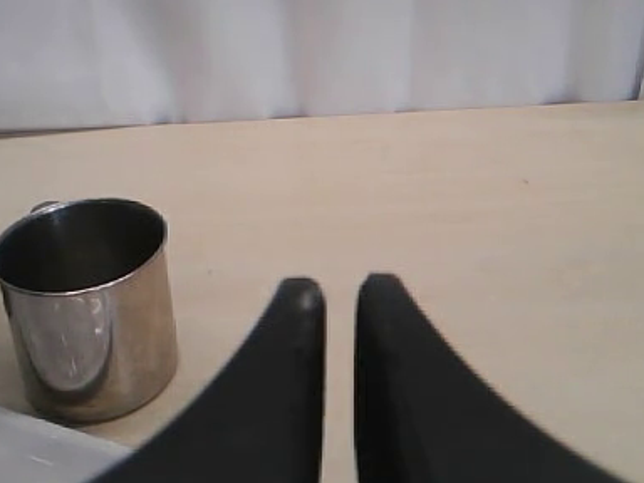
**Is the steel mug @ 81,272 more than 100 mm wide, edge to edge? (yes/no)**
No.

**how long is the steel mug @ 81,272**
Roughly 110 mm.

**Can you tell how far the steel mug @ 81,272 is from the camera?**
Roughly 442 mm.

